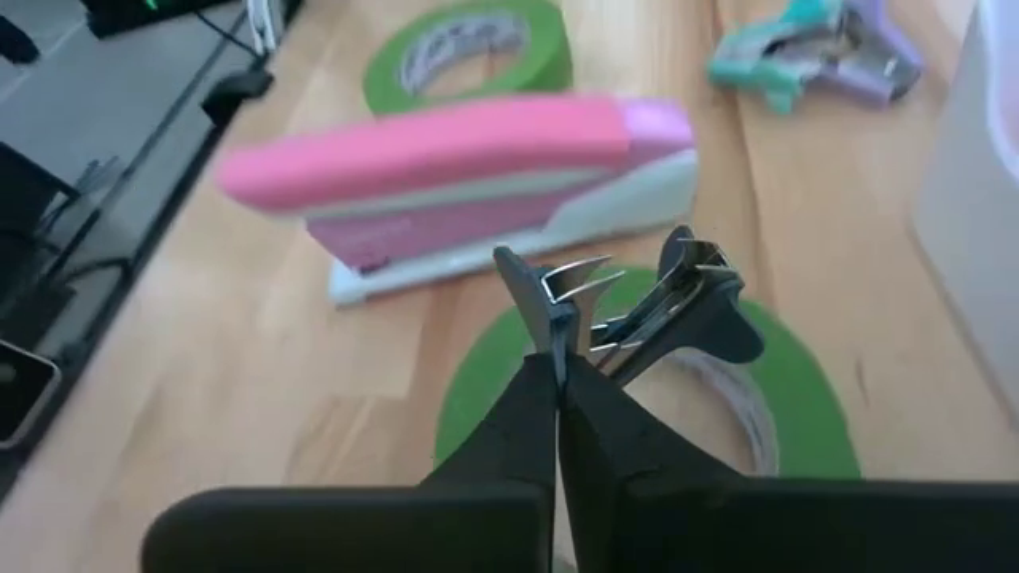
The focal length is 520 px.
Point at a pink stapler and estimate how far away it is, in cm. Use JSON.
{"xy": [535, 174], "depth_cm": 18.7}
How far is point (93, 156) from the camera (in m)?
2.124
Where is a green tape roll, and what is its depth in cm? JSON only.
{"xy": [462, 31], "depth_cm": 32.3}
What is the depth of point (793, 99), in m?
0.224
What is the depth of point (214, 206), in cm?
31.9
